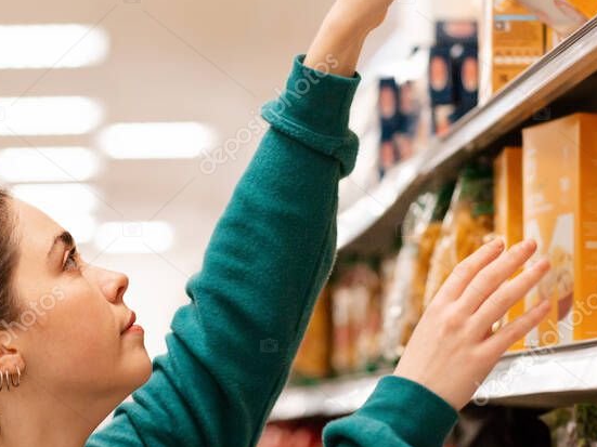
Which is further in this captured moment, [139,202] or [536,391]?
[139,202]

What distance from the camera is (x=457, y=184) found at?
2.09 m

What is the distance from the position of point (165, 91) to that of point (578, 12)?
660cm

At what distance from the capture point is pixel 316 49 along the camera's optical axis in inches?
58.4

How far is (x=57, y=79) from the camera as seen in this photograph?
295 inches

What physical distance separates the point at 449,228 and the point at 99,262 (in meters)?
12.0

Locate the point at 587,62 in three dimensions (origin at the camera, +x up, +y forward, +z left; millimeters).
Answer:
(177, 1290, -315)

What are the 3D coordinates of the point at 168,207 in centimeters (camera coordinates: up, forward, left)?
(16, 1182, 133)

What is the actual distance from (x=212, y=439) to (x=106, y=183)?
30.2ft

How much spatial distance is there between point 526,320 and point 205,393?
573 mm

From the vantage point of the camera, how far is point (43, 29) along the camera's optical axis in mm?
6545

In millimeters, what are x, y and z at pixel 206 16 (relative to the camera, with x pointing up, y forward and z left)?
(1171, 6516, 519)

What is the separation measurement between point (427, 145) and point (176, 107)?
6316 mm

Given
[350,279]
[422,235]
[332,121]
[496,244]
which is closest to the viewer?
[496,244]

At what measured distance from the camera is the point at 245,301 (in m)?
1.56

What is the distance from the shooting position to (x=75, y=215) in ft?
39.4

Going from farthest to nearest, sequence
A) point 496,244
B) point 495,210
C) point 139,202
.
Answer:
point 139,202 > point 495,210 > point 496,244

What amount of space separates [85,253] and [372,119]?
11950 millimetres

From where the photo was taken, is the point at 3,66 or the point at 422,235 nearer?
the point at 422,235

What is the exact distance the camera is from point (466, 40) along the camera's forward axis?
2339 mm

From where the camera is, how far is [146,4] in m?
6.21

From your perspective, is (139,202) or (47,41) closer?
(47,41)

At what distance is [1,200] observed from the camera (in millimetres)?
1530
